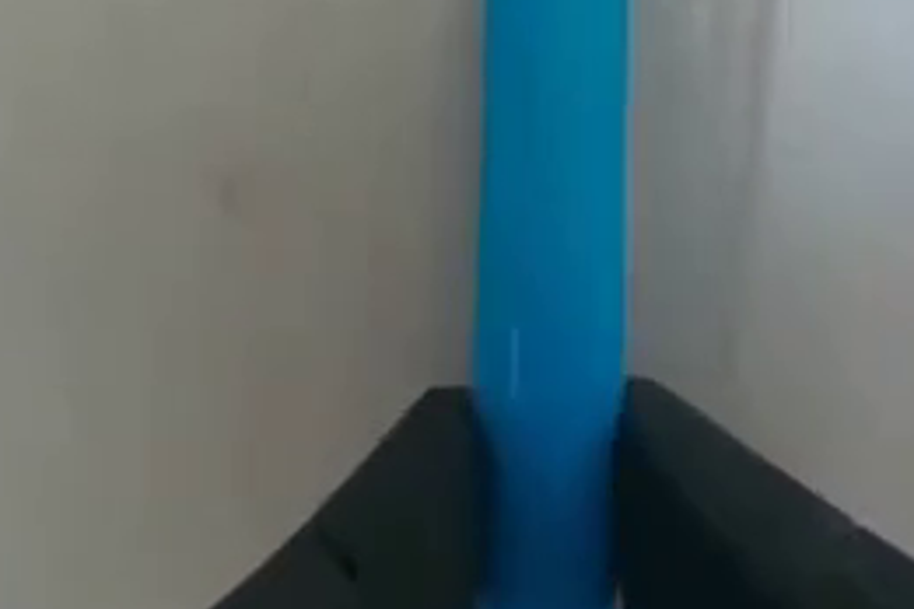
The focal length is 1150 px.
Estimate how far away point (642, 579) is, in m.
0.09
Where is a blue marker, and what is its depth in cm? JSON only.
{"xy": [551, 166], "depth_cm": 9.4}
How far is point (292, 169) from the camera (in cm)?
10.8
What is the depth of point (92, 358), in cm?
11.1
